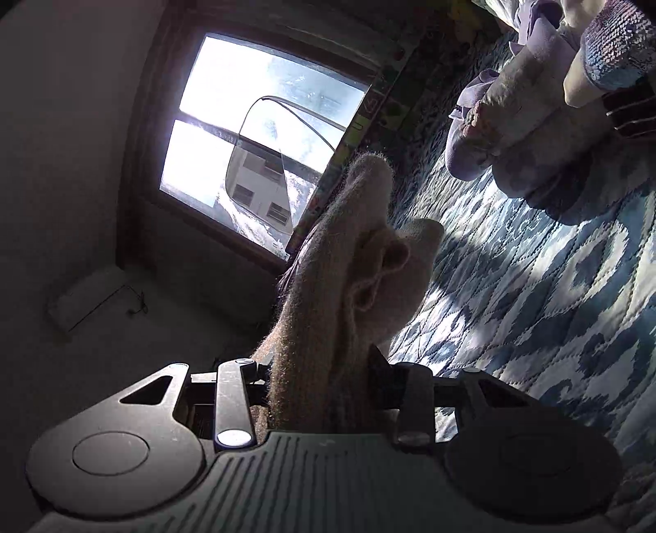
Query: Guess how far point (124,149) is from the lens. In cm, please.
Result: Maybe 188.1 cm.
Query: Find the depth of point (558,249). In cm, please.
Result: Maybe 21.5 cm.
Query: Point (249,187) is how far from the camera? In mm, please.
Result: That's 1982 mm.
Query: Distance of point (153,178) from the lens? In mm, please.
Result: Point (153,178) sits about 2096 mm away.
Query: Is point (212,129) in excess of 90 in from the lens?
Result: No.
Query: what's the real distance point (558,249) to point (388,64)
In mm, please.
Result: approx 1565 mm
